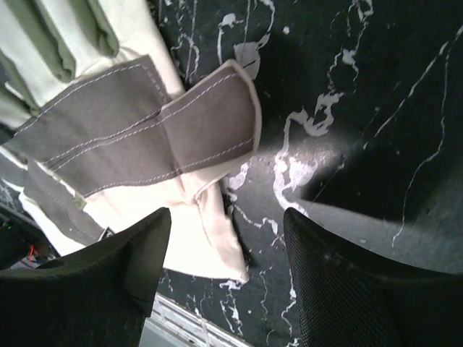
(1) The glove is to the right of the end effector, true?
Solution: nope
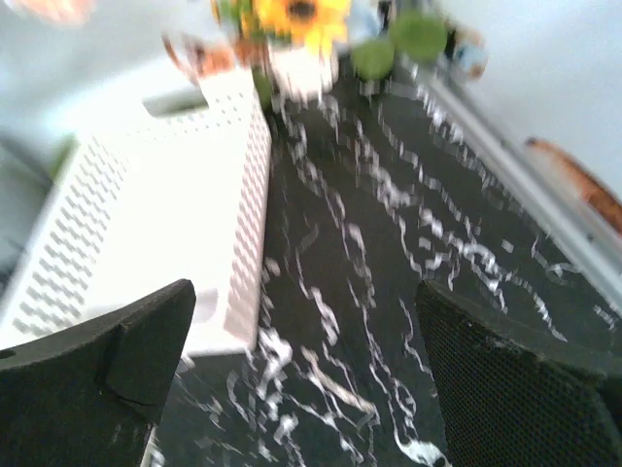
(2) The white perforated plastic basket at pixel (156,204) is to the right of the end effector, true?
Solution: nope
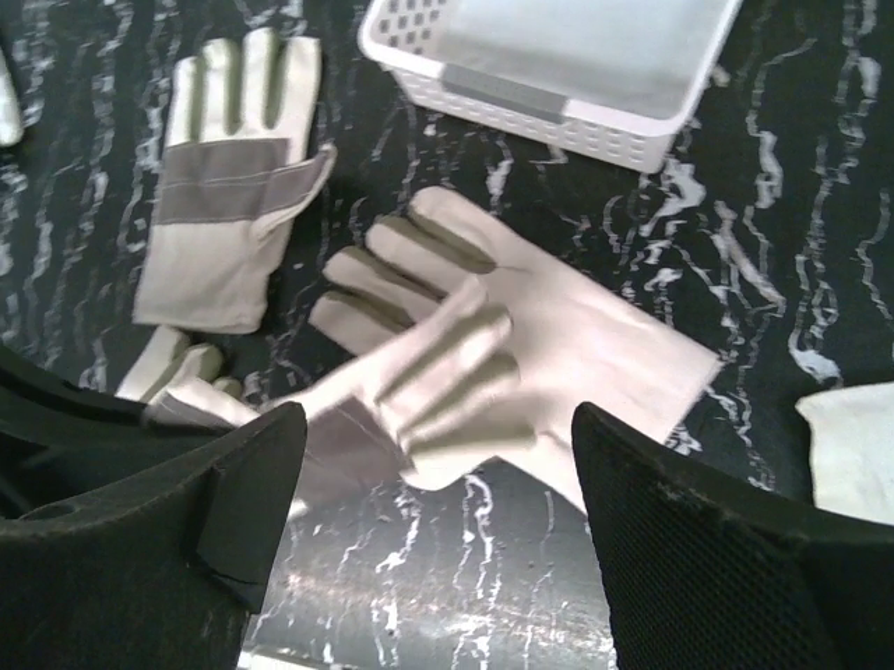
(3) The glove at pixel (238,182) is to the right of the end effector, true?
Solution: nope
